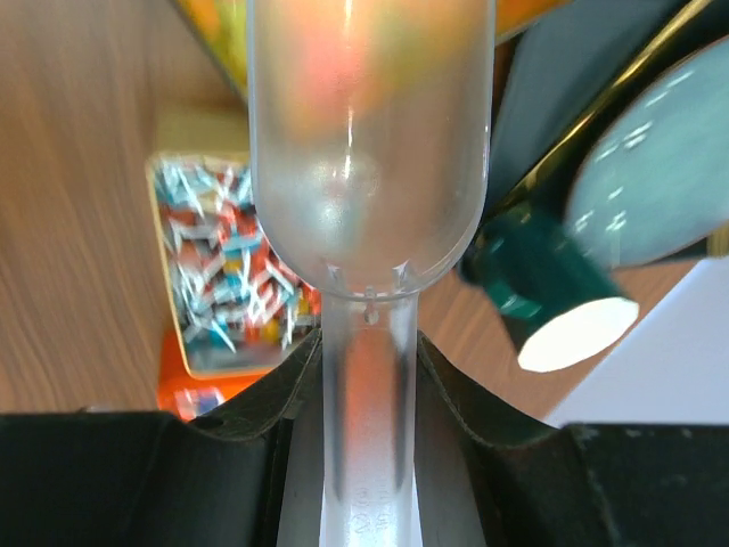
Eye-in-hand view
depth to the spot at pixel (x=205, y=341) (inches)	14
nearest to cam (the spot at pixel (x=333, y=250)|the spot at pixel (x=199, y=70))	spot at pixel (x=333, y=250)
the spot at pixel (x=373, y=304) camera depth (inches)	4
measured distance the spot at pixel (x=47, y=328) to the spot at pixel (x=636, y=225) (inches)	19
